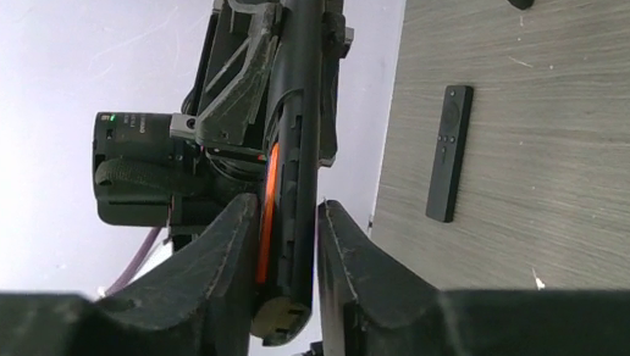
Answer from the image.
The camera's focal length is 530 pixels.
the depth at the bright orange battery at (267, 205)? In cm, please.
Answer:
13.6 cm from the camera.
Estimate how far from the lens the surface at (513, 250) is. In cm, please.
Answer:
49.0 cm from the camera.
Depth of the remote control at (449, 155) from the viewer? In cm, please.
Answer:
Around 57.8 cm.
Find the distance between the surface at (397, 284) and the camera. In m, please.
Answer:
Somewhere near 0.086 m.
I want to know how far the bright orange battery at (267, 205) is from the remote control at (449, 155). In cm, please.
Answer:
I'd say 47.0 cm.
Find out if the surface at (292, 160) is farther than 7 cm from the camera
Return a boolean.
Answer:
true
